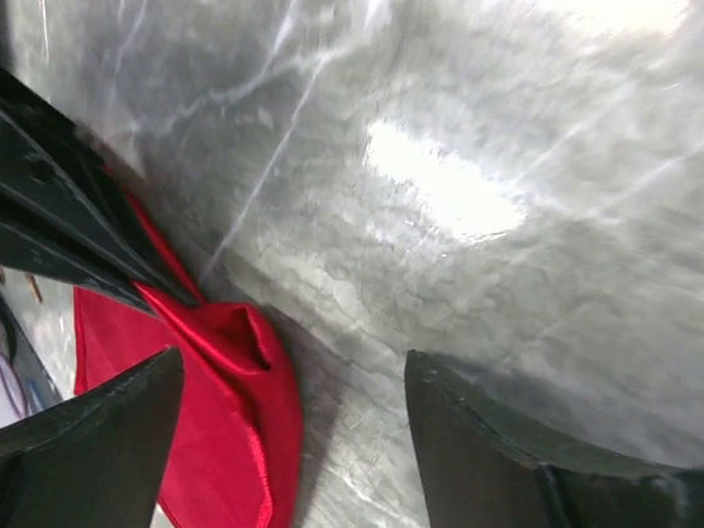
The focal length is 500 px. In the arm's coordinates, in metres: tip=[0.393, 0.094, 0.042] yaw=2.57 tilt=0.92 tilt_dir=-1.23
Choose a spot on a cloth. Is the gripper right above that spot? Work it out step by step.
Cloth: at (229, 484)
Going straight down, the gripper lands at: (357, 334)
Offset right in the picture ≈ -0.081 m
Offset up in the picture ≈ -0.113 m
Picture right, in the arm's axes = (cos(yaw), sin(yaw)) = (cos(2.57), sin(2.57)) = (-0.841, 0.541)
Picture up, in the arm's axes = (-sin(yaw), cos(yaw)) = (-0.541, -0.841)
Move = offset right * picture right + offset up * picture up = -0.081 * (-0.841, 0.541) + (-0.113) * (-0.541, -0.841) = (0.129, 0.051) m
Goal = tip + move = (0.393, 0.094) + (0.129, 0.051) = (0.522, 0.145) m
Distance to move = sqrt(0.129^2 + 0.051^2) = 0.139 m
Lined up (within 0.02 m)? 0.139 >= 0.02, so no
